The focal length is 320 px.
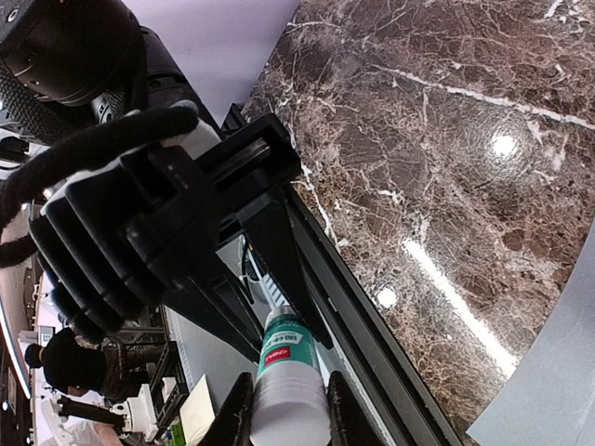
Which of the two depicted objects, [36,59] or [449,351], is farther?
[449,351]

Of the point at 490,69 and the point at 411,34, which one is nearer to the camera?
the point at 490,69

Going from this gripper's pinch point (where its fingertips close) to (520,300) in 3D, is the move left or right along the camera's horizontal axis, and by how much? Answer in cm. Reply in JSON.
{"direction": "right", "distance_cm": 15.9}

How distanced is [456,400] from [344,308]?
14.2 cm

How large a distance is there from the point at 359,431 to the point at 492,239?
0.195m

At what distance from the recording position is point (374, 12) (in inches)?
12.65

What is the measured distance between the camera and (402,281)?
259 millimetres

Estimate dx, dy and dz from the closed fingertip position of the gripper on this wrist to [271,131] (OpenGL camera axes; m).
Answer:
(-0.007, 0.089, -0.031)

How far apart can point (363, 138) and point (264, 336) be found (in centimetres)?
24.9

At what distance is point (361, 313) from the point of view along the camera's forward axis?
28.9 centimetres

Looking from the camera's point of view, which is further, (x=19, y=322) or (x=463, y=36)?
(x=19, y=322)

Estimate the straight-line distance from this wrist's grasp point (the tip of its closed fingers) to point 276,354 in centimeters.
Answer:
1.2

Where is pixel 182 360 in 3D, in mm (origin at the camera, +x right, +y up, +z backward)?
(-236, -306, -640)

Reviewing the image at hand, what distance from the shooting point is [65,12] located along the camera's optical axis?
0.244 feet

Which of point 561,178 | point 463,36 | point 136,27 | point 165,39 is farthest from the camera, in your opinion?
point 165,39

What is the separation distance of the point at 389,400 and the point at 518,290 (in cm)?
14.8

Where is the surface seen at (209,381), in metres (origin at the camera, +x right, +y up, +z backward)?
(-0.144, -0.288, -0.522)

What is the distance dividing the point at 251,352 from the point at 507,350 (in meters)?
0.177

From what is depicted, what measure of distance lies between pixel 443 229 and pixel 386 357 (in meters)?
0.123

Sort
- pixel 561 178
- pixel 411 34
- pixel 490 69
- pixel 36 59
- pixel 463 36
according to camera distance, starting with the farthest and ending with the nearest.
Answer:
1. pixel 411 34
2. pixel 463 36
3. pixel 490 69
4. pixel 561 178
5. pixel 36 59

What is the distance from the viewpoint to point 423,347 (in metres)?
0.231

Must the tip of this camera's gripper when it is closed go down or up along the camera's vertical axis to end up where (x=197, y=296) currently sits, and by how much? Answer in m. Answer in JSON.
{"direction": "up", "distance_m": 0.022}

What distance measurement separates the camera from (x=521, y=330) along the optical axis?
170mm

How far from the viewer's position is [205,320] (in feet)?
0.427

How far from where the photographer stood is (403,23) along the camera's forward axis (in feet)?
0.932

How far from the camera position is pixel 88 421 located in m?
0.684

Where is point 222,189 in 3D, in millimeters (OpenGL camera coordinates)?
(-26, 14, -125)
